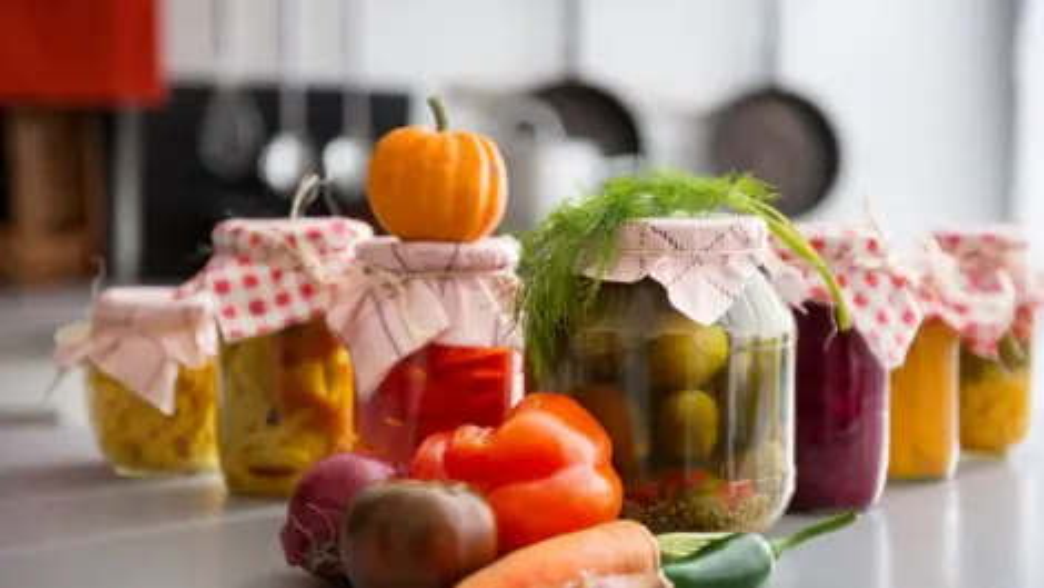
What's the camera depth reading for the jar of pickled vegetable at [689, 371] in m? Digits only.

1.3

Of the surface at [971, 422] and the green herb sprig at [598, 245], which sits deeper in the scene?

surface at [971, 422]

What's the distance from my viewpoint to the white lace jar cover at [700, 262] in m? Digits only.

1.3

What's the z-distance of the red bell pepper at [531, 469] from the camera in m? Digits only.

1.2

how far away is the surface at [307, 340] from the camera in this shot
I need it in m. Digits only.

1.4

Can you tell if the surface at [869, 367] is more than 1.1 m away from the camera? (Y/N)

Y

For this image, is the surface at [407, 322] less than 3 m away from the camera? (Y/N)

Y

